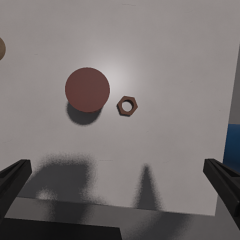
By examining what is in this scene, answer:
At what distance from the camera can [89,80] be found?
0.544 ft

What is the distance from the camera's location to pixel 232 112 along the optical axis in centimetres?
92.2

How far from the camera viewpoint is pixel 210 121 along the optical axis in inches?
9.67

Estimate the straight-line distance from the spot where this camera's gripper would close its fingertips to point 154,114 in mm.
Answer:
132

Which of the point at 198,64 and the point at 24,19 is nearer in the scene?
the point at 24,19

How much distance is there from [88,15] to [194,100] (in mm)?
152

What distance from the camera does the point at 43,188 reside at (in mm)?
224

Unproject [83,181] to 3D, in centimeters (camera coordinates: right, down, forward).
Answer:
(-4.0, 6.7, 22.9)

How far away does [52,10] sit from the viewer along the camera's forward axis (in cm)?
22.3

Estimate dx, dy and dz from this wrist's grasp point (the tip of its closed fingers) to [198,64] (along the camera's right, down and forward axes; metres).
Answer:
(0.092, -0.089, 0.127)

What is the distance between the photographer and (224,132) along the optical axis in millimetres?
248

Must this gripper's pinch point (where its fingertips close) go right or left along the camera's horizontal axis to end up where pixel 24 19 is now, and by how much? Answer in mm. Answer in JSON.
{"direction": "left", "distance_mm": 99}

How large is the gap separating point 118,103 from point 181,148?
0.090 metres

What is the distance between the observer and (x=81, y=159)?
22.8cm

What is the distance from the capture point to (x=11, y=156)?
0.720 feet

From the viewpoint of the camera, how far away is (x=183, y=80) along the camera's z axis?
24.1cm

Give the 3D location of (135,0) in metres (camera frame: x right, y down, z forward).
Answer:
(0.017, -0.133, 0.233)

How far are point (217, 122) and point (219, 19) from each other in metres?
0.121

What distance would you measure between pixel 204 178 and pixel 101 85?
0.169 metres

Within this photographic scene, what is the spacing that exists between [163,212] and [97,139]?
0.786 m

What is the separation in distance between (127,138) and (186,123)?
2.80 inches

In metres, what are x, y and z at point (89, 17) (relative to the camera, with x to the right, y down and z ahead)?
(-0.033, -0.111, 0.227)
